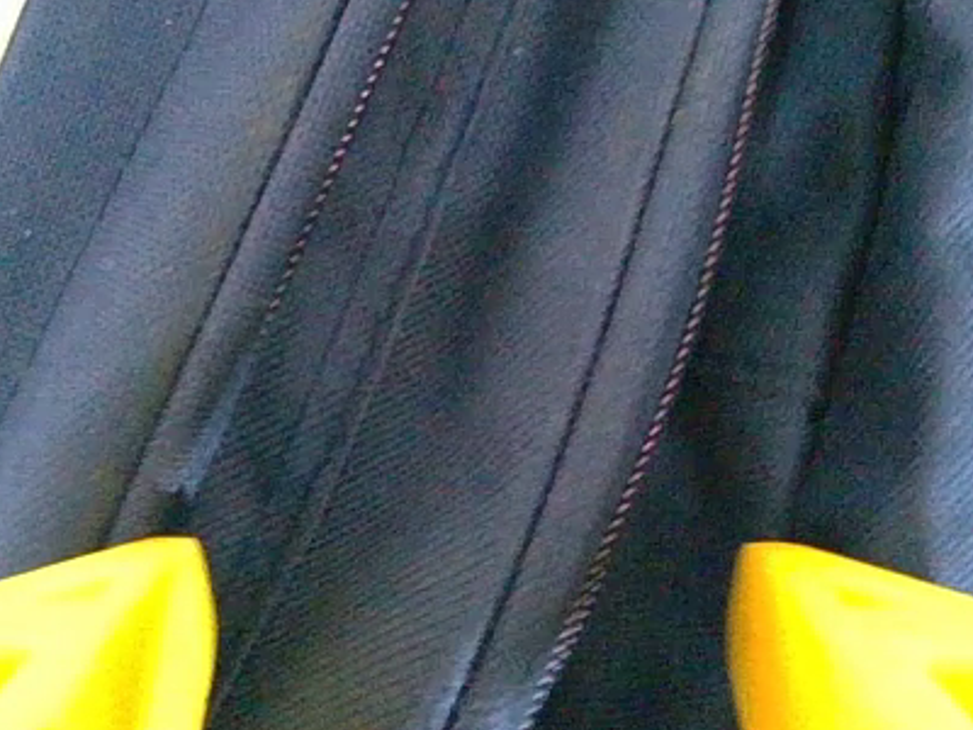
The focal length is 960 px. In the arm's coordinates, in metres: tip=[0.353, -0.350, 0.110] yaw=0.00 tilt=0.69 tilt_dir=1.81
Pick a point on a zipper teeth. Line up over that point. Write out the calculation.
Zipper teeth: at (402, 8)
Going straight down, the gripper lands at: (470, 591)
Offset right in the image ≈ -0.006 m
Offset up in the image ≈ 0.058 m
Image right, in the arm's axes = (cos(yaw), sin(yaw)) = (cos(0.00), sin(0.00)) = (1.000, 0.000)
Image up, in the arm's axes = (-sin(yaw), cos(yaw)) = (0.000, 1.000)
Move = offset right * image right + offset up * image up = -0.006 * (1.000, 0.000) + 0.058 * (0.000, 1.000) = (-0.006, 0.058) m
Target = tip + move = (0.353, -0.350) + (-0.006, 0.058) = (0.347, -0.292) m
Length of the move = sqrt((-0.006)^2 + 0.058^2) = 0.058 m
Lined up before moving (within 0.02 m)? 0.058 >= 0.02, so no
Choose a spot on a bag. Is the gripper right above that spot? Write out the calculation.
Bag: at (504, 166)
Going straight down, the gripper lands at: (470, 591)
Offset right in the image ≈ 0.003 m
Offset up in the image ≈ 0.043 m
Image right, in the arm's axes = (cos(yaw), sin(yaw)) = (cos(0.00), sin(0.00)) = (1.000, 0.000)
Image up, in the arm's axes = (-sin(yaw), cos(yaw)) = (0.000, 1.000)
Move = offset right * image right + offset up * image up = 0.003 * (1.000, 0.000) + 0.043 * (0.000, 1.000) = (0.003, 0.043) m
Target = tip + move = (0.353, -0.350) + (0.003, 0.043) = (0.356, -0.307) m
Length of the move = sqrt(0.003^2 + 0.043^2) = 0.043 m
Lined up (within 0.02 m)? 0.043 >= 0.02, so no
